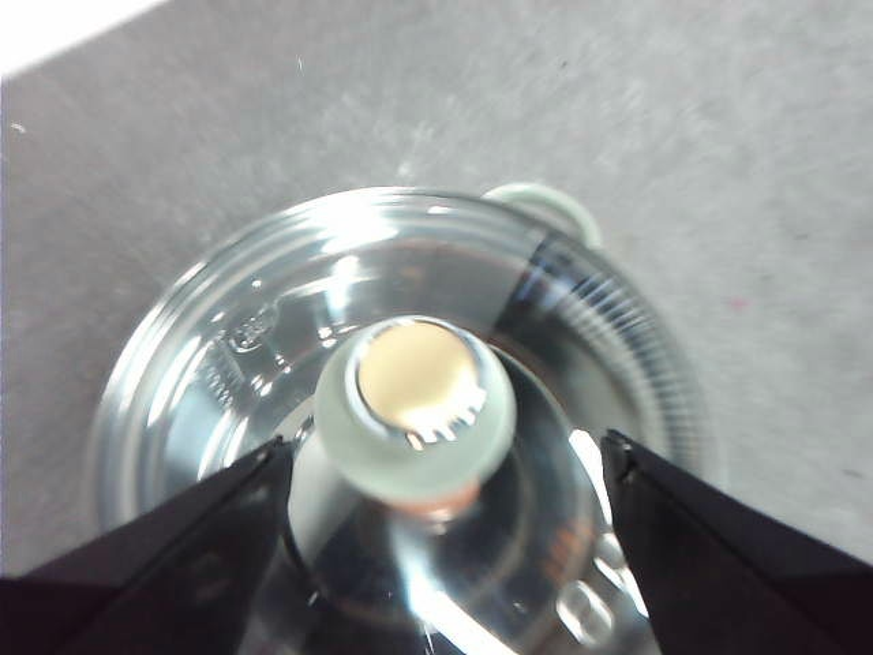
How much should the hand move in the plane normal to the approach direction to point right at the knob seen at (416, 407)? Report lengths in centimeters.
0.9 cm left, then 2.1 cm down
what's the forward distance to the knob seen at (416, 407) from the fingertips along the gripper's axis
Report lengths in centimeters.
About 6.2 cm
